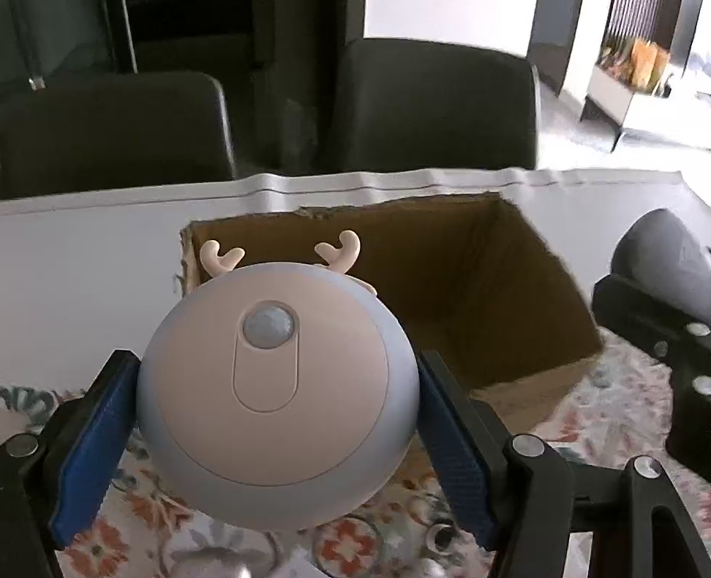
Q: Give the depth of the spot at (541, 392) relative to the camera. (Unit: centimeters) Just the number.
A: 23.5
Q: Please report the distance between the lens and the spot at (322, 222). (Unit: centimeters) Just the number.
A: 28.6
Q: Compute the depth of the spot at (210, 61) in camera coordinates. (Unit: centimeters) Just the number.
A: 236.1
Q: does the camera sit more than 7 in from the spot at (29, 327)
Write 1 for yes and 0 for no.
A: 1
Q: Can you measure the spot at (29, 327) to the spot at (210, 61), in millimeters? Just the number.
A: 2503
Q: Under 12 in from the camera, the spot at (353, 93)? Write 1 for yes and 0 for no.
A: 0
